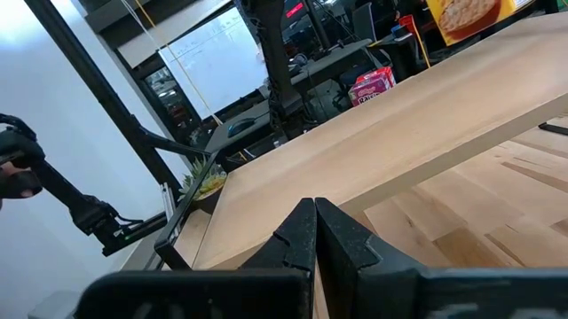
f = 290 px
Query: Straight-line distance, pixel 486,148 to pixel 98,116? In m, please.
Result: 2.59 m
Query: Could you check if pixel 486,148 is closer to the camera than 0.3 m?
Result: yes
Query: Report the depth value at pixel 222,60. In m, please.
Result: 3.34 m
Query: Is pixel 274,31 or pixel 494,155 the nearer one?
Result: pixel 494,155
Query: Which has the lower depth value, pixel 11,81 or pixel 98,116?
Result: pixel 11,81
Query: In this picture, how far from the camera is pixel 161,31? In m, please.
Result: 3.25 m
